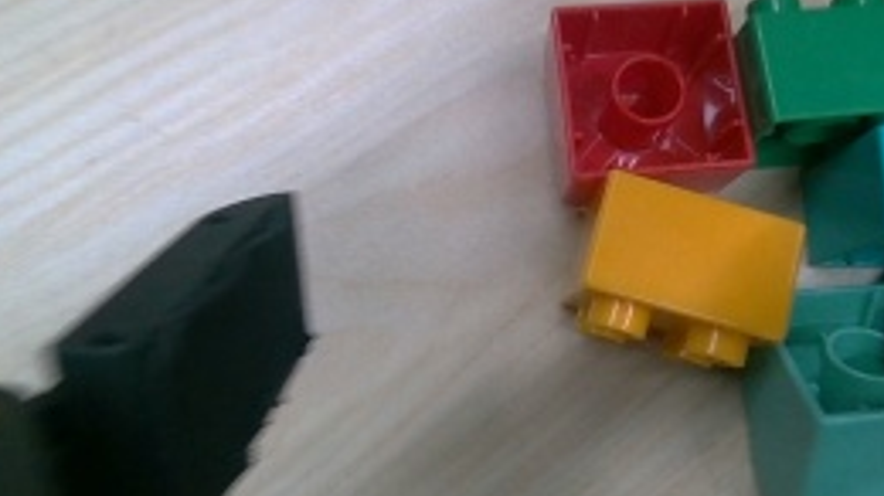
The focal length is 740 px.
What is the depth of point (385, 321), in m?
0.138
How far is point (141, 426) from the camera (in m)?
0.063
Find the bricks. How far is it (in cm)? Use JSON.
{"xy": [698, 263], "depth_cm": 11.3}
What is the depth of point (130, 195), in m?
0.141
